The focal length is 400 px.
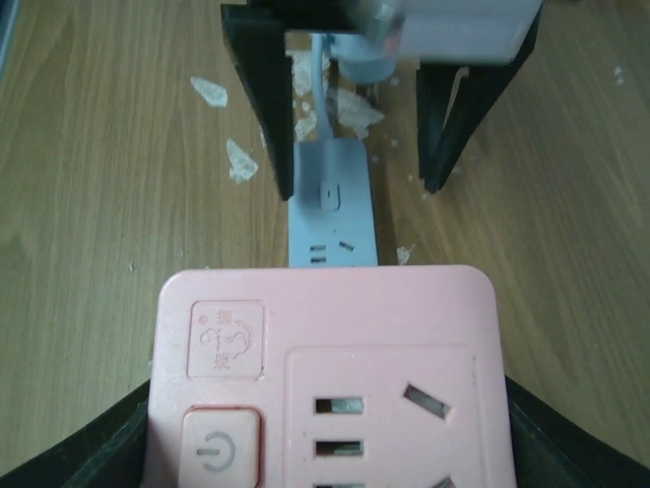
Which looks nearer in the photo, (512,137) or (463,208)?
(463,208)

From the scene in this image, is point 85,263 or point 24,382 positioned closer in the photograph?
point 24,382

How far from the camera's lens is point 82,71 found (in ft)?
0.942

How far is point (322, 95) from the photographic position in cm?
25.6

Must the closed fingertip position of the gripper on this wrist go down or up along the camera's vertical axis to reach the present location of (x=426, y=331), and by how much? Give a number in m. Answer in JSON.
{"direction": "up", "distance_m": 0.018}

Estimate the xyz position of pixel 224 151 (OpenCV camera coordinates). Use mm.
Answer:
(-66, -61, 257)

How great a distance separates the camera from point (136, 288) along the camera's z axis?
0.221 meters

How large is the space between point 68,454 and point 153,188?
0.699ft

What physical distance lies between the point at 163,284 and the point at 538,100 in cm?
27.1

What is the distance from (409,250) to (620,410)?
0.129 metres

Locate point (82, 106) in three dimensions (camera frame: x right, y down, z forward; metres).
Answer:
(-0.170, -0.097, 0.274)

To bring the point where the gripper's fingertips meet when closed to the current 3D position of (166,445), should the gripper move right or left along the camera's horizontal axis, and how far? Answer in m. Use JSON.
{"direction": "left", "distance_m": 0.026}

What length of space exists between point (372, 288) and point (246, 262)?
0.166 meters

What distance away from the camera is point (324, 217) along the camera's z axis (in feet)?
0.677

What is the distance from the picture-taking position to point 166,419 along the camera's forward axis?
0.064 meters

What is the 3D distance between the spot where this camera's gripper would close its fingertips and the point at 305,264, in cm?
10.4

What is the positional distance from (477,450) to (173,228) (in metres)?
0.213

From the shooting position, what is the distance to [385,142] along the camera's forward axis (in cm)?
25.8

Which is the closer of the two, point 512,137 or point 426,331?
point 426,331

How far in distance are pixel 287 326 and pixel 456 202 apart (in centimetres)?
19.6

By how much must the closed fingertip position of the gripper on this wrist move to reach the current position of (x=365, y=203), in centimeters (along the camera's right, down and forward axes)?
(2.0, -5.5, 11.4)

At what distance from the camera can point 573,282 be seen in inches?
8.62

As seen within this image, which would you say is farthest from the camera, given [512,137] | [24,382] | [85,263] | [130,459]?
[512,137]

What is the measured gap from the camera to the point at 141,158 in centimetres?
25.6

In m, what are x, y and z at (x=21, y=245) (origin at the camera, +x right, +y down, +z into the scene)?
(-0.180, 0.000, 0.232)

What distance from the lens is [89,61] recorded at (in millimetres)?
291

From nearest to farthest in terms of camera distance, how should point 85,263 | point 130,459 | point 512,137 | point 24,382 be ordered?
point 130,459 < point 24,382 < point 85,263 < point 512,137
